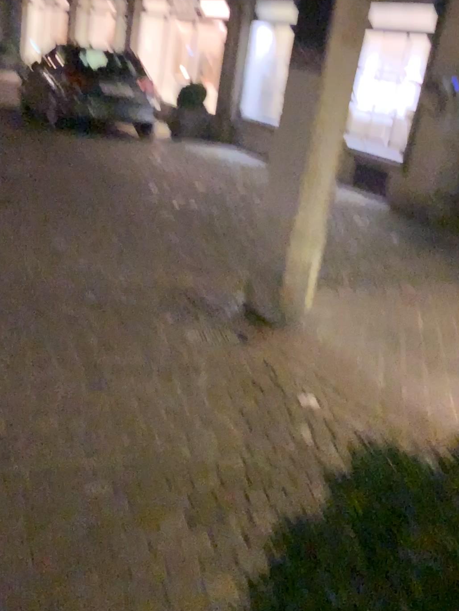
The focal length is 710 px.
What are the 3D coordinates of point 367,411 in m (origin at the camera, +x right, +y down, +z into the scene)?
(0.60, 0.46, 3.05)

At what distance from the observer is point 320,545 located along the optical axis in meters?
0.89

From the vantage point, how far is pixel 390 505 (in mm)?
854

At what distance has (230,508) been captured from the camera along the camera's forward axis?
2.27m

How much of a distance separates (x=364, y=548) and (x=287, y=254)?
311 centimetres

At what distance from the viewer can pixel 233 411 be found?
2913 mm

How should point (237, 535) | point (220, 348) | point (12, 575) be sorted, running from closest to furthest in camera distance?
point (12, 575) → point (237, 535) → point (220, 348)

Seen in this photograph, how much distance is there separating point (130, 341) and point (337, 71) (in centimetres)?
170

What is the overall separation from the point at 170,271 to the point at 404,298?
160 centimetres

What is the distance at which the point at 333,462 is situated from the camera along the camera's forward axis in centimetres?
260

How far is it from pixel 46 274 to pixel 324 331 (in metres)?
1.69

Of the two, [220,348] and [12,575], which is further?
[220,348]

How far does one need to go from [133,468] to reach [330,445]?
31.2 inches

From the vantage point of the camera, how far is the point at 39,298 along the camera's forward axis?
12.8ft

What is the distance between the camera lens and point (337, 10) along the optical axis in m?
3.51

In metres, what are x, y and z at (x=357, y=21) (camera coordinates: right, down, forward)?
(0.63, -1.40, 3.51)

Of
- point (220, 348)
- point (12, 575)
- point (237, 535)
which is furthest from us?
point (220, 348)

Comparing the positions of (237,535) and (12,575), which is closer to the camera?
(12,575)

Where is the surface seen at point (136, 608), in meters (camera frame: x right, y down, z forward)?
(-0.23, 0.77, 1.81)

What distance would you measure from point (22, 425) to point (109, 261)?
224cm

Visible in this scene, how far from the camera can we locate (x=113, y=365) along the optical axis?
318 centimetres

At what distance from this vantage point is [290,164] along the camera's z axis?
149 inches
